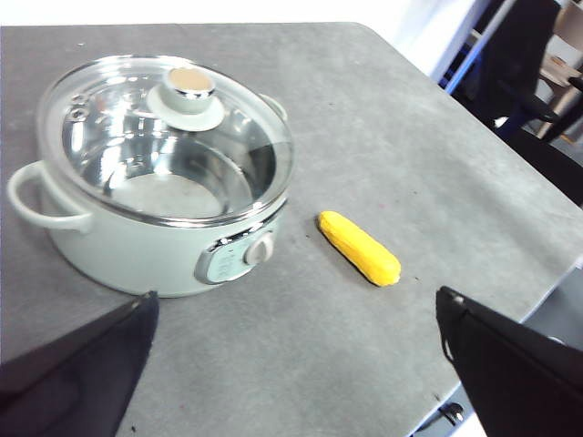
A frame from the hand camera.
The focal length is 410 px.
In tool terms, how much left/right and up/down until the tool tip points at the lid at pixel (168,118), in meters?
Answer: Left: 0.115 metres and up: 0.026 metres
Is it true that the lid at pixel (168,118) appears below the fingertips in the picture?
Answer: No
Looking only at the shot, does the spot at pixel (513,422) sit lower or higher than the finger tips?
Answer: Lower
